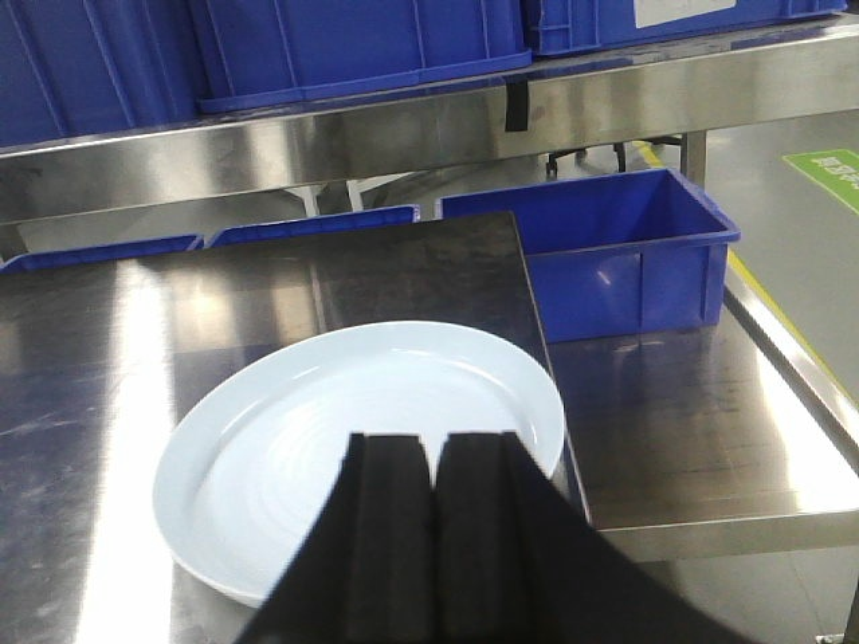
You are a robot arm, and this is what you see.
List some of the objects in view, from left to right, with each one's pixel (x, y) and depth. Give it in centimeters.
1. blue plastic bin: [69, 67]; 58.8 cm
2. white oval plate: [240, 482]; 31.3 cm
3. blue plastic bin: [257, 52]; 65.8 cm
4. blue plastic bin: [646, 251]; 109.1 cm

